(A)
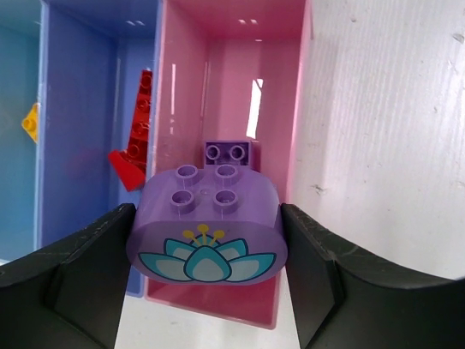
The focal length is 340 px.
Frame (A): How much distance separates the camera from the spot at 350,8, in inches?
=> 8.3 inches
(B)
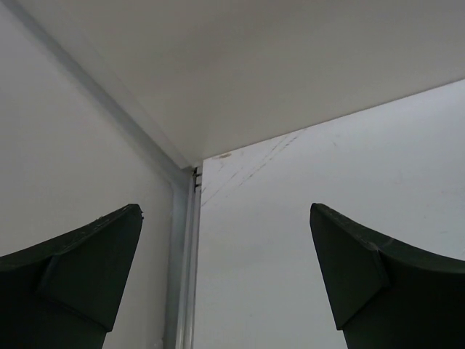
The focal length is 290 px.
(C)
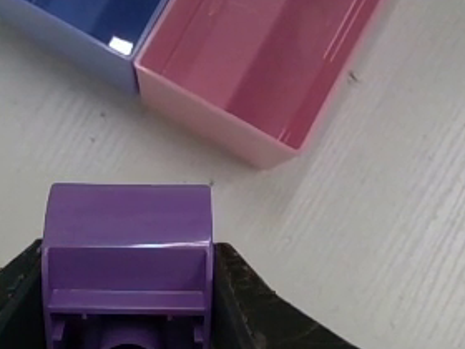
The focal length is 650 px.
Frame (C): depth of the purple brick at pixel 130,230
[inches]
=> 4.8 inches
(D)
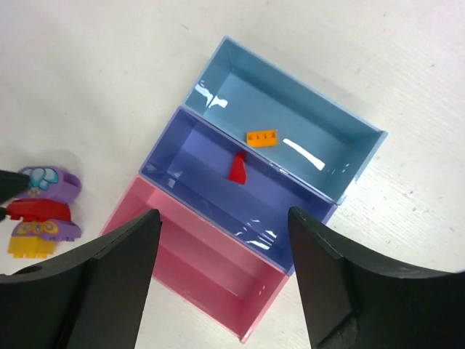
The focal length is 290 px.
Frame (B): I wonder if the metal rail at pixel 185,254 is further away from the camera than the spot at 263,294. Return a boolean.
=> True
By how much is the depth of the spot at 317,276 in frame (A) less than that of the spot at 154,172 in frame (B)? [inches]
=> 22.7 inches
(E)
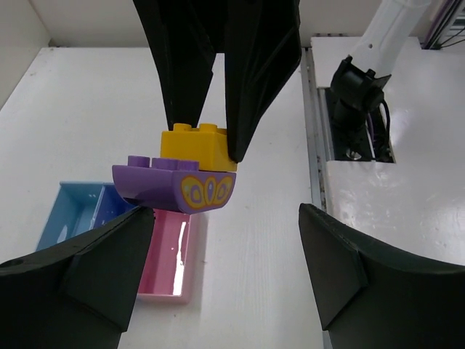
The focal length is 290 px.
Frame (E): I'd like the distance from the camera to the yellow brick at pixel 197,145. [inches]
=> 5.6 inches
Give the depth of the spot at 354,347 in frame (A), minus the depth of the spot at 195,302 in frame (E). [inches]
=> -14.1 inches
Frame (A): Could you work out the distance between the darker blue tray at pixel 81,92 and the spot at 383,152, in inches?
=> 7.9 inches
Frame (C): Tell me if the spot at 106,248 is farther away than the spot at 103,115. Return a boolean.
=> False
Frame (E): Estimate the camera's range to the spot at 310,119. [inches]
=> 23.8 inches
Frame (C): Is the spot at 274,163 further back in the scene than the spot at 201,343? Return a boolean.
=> True
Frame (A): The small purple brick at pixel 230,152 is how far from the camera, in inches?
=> 8.3 inches
